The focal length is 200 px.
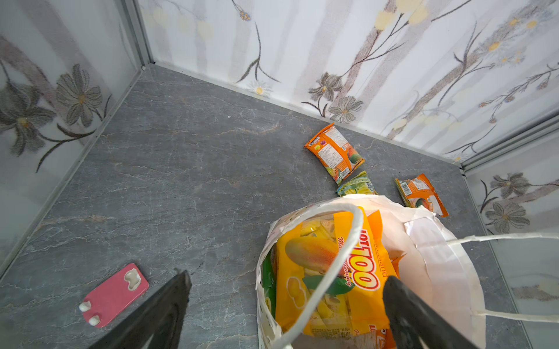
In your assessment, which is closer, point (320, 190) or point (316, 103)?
point (320, 190)

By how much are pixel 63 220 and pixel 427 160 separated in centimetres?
98.3

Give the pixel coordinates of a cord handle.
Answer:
(348, 241)

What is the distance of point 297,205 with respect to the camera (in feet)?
1.540

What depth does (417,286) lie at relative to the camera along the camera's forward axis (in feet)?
0.841

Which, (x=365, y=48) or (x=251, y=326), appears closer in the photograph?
(x=251, y=326)

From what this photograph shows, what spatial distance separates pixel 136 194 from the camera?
0.371m

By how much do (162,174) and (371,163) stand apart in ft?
1.861

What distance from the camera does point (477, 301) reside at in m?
0.204

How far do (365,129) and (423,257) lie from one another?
1.724ft

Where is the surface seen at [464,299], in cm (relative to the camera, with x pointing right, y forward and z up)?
(19.4, 21.2, -13.0)

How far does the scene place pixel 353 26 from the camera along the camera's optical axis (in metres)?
0.458

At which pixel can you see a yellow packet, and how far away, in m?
[320, 272], 0.253 m

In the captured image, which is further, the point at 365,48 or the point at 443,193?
the point at 443,193

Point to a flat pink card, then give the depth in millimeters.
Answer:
[115, 294], 296 millimeters

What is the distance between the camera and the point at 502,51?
0.481 m

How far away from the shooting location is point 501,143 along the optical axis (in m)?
0.710

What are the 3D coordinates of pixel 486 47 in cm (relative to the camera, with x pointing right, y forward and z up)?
(49.0, 47.7, 28.7)

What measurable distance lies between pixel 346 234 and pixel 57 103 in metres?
0.525

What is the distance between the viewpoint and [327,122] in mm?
635
